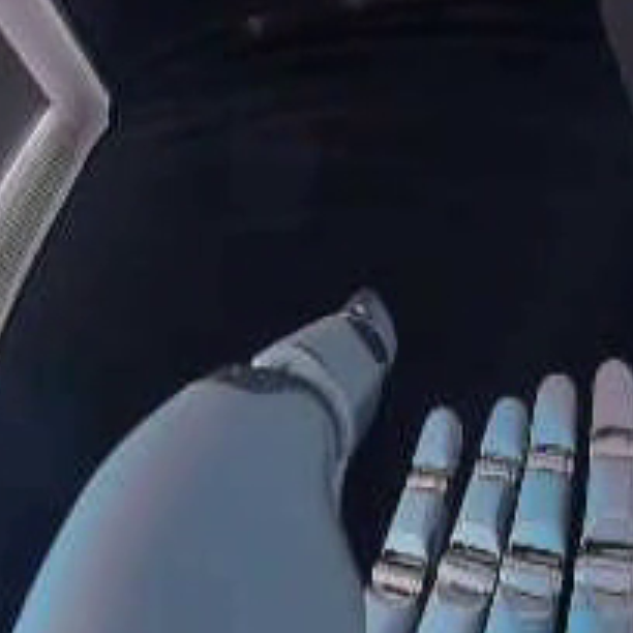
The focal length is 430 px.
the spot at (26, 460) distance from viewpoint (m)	0.806
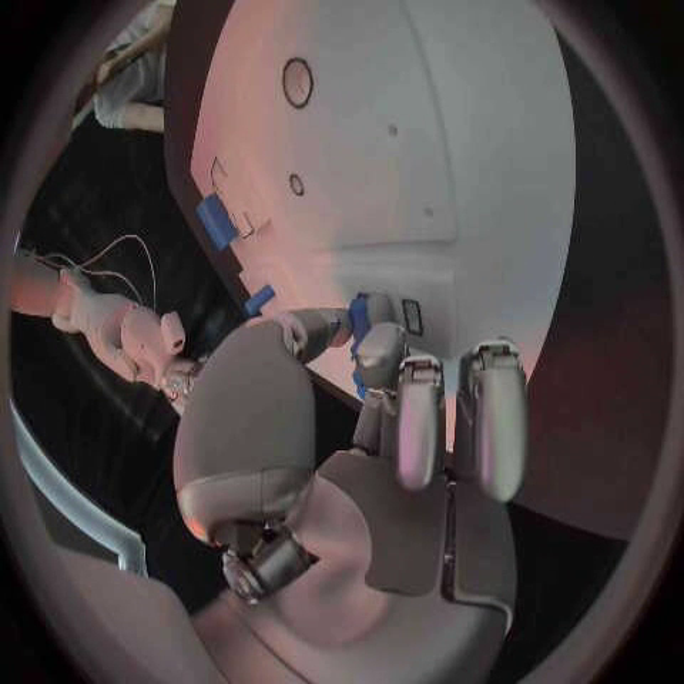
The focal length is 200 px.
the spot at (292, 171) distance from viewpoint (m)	0.102
